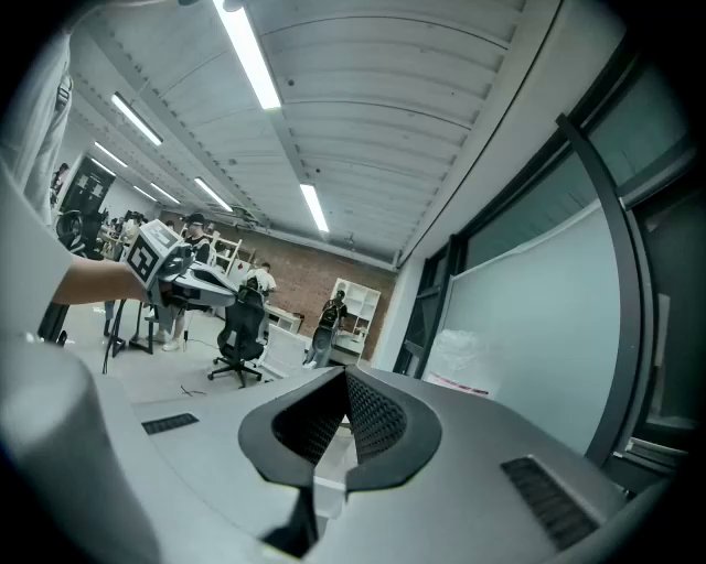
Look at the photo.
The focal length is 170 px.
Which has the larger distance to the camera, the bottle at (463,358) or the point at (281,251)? The point at (281,251).
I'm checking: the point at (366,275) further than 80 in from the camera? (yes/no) Yes.
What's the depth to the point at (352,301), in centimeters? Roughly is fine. 371 cm.
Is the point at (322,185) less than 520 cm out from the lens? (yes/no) Yes.
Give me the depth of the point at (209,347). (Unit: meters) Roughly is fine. 2.01 m.
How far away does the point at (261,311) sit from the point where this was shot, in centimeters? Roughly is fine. 165 cm.
